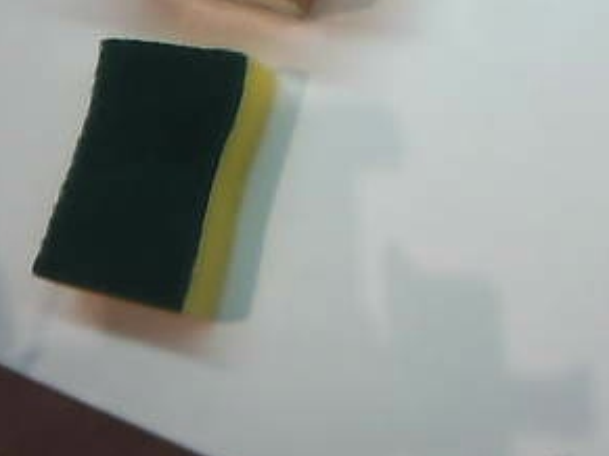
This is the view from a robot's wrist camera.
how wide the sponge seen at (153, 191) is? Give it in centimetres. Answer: 7.1 cm.
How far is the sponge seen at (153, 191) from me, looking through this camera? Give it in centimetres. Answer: 36.8 cm.
